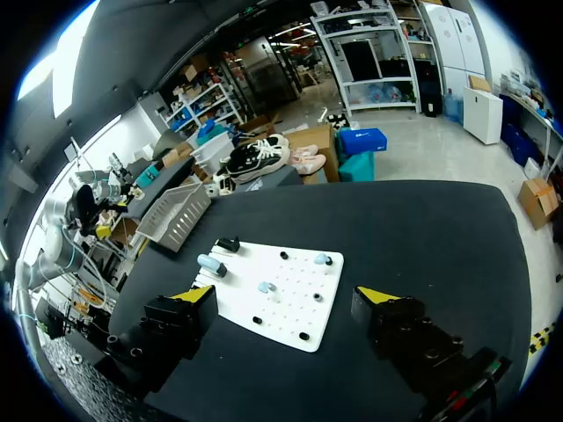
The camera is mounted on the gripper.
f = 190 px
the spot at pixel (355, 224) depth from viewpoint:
0.32 meters.
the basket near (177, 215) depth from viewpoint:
0.48 meters.
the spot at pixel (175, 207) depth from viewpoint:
0.73 meters.
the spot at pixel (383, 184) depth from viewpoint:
0.35 meters.
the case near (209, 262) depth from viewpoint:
0.33 meters.
